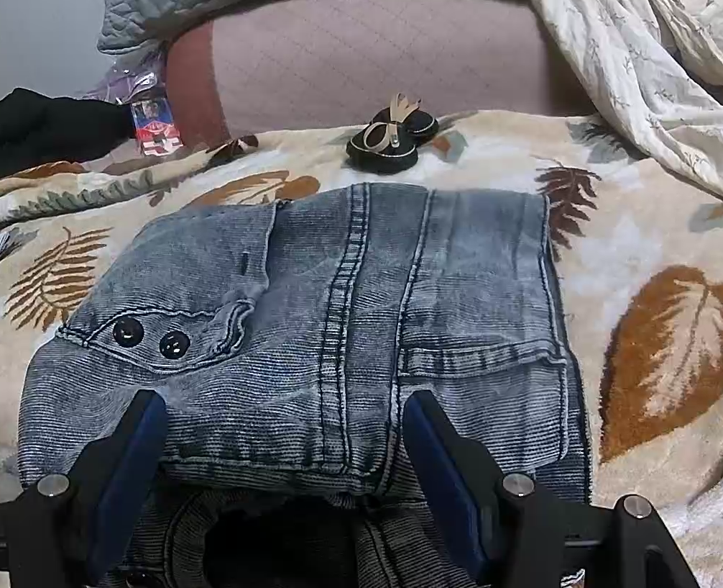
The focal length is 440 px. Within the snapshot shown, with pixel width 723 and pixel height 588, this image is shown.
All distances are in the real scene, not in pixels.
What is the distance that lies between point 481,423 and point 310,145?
38.8 cm

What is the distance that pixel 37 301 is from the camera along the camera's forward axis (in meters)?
0.313

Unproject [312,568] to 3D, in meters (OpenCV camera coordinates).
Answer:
(-0.012, 0.090, 0.124)

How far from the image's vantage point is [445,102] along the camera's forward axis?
480 millimetres

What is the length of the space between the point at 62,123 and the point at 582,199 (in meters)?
0.642

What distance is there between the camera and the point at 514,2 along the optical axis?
42.9cm

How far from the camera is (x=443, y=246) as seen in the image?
22.2cm

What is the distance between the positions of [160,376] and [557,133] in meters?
0.434

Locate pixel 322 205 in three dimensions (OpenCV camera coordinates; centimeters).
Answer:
(-2.1, -4.8, 23.5)

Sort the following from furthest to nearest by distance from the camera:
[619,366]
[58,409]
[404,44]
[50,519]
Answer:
[404,44], [619,366], [58,409], [50,519]

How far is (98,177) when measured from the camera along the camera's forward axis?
0.460 meters

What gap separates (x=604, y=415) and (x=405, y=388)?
0.391 ft

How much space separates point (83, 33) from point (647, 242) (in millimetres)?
987

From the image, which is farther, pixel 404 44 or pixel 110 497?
pixel 404 44

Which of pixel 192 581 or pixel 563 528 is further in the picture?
pixel 192 581

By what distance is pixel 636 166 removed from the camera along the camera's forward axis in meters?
0.346

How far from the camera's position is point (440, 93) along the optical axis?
1.561ft

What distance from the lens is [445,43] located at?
1.488 feet

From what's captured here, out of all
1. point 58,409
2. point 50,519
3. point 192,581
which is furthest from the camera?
point 58,409

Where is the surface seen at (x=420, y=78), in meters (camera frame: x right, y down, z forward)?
(0.077, -0.249, 0.471)

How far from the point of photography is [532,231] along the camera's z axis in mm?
227
